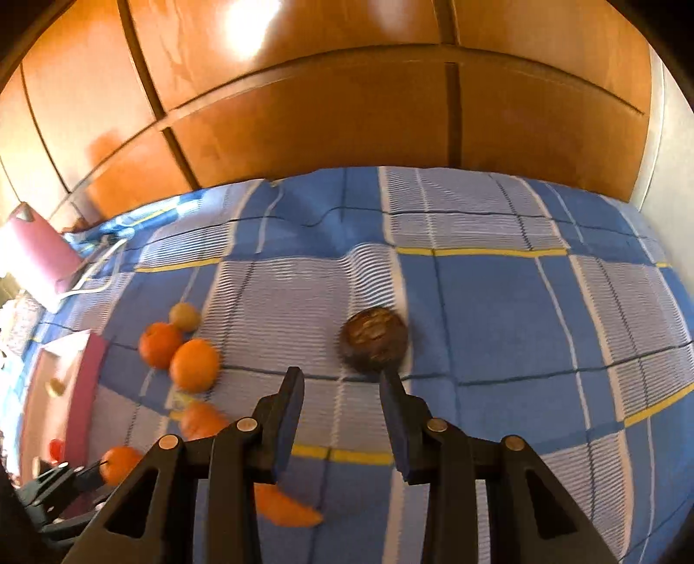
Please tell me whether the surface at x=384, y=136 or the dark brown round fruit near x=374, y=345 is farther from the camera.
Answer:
The surface at x=384, y=136.
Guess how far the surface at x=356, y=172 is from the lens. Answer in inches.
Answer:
10.9 in.
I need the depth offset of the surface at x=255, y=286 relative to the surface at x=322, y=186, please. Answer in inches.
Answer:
-2.0 in.
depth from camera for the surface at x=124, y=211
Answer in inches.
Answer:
15.0 in.
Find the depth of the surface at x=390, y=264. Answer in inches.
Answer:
7.4 in.
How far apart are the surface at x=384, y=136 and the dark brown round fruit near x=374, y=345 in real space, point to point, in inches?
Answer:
10.6 in.
